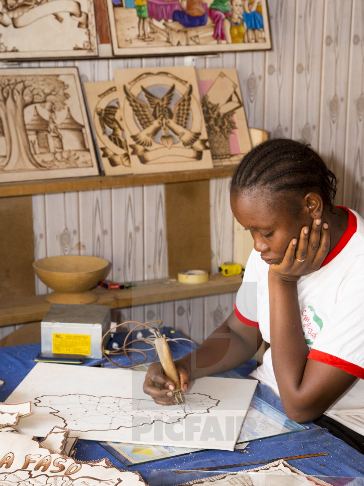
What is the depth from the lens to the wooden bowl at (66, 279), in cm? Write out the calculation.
Edge pixels: (32, 265), (110, 265)
Real span parallel to the image plane ≈ 29.4 cm
Span in the image = 110 − 32 = 78 px
Focal length ≈ 740 px
Distance from the camera = focal length × real span / span in the image = 740 × 29.4 / 78 = 278.9 cm
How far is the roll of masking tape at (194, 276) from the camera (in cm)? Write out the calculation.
Edge pixels: (177, 276), (208, 276)
Real span parallel to the image plane ≈ 13.3 cm
Span in the image = 208 − 177 = 31 px
Distance from the camera = focal length × real span / span in the image = 740 × 13.3 / 31 = 317.5 cm
